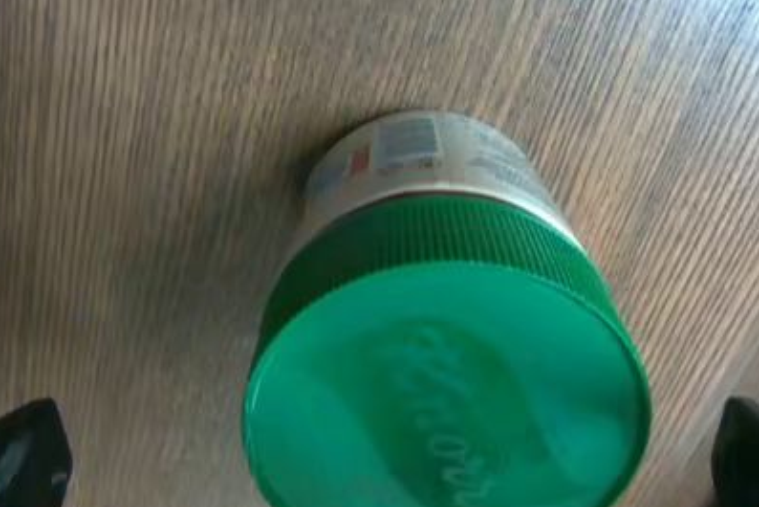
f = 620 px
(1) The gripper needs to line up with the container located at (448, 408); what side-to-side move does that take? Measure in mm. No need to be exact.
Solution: 8 millimetres to the right.
